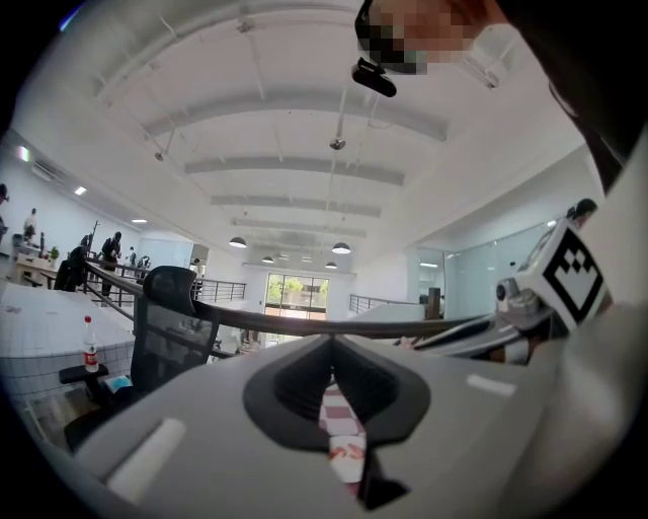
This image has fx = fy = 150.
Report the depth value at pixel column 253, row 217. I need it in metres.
5.21
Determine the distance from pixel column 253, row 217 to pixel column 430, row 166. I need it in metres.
5.49
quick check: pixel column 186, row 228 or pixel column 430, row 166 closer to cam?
pixel column 430, row 166
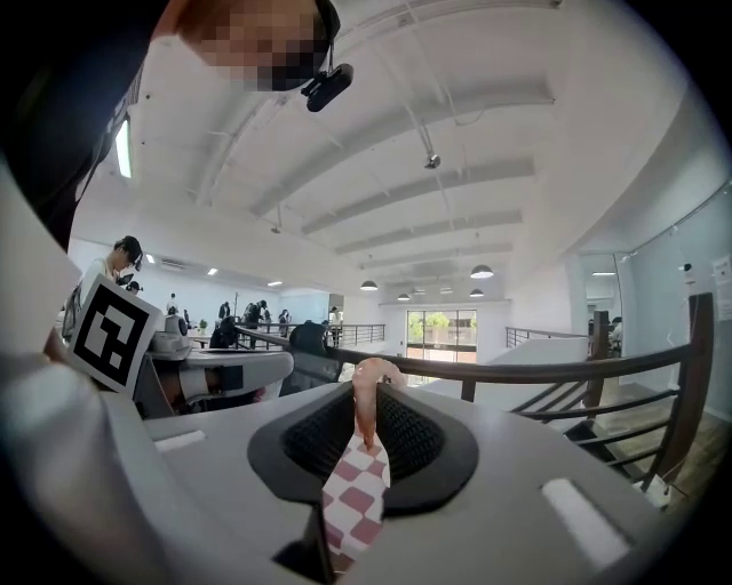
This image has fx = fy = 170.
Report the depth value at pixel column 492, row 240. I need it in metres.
4.24
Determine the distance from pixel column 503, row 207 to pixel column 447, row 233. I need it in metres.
1.54
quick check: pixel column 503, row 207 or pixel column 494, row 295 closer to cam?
pixel column 503, row 207
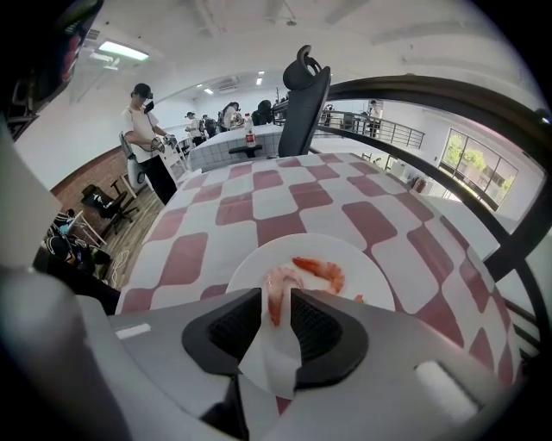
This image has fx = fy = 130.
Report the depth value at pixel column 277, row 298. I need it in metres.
0.11
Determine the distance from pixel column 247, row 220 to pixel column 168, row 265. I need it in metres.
0.13
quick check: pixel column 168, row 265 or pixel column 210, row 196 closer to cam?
pixel column 168, row 265
